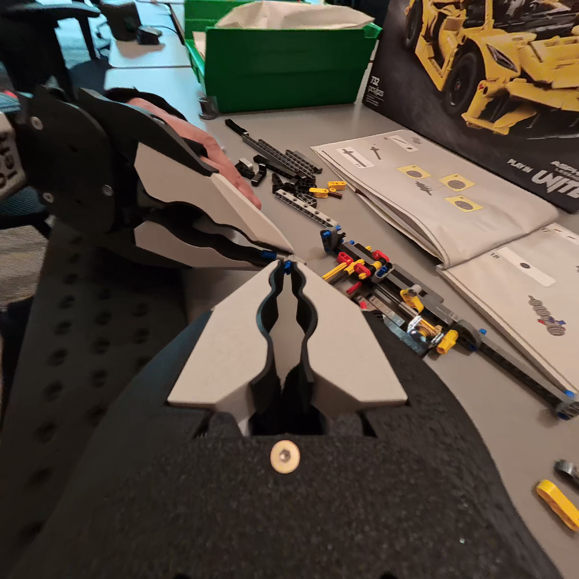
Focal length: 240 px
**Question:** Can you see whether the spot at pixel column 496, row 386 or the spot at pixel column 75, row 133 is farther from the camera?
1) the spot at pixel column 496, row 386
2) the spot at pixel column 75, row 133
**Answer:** 1) the spot at pixel column 496, row 386

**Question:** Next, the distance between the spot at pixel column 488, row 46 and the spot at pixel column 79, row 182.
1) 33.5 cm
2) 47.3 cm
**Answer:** 2) 47.3 cm

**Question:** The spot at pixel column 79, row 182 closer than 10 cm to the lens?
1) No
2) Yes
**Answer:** 1) No

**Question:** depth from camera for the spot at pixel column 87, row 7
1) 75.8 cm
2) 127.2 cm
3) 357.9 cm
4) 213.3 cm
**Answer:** 1) 75.8 cm

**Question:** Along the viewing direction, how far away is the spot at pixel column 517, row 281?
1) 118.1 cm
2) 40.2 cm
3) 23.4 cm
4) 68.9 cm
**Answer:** 3) 23.4 cm

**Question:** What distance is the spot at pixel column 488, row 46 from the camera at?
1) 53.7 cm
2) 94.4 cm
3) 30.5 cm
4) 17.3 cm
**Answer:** 3) 30.5 cm

